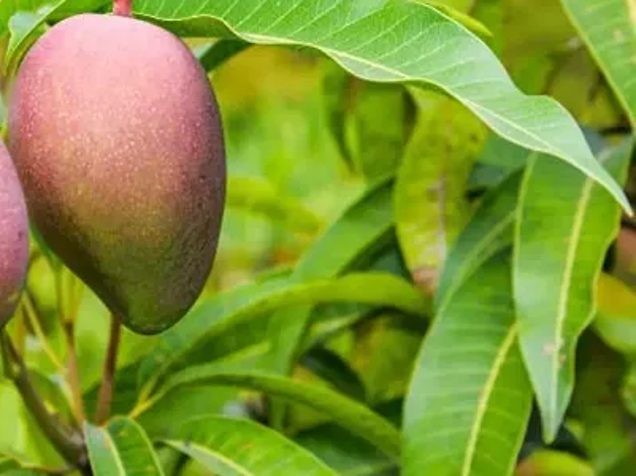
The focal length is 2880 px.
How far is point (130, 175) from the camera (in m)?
0.944
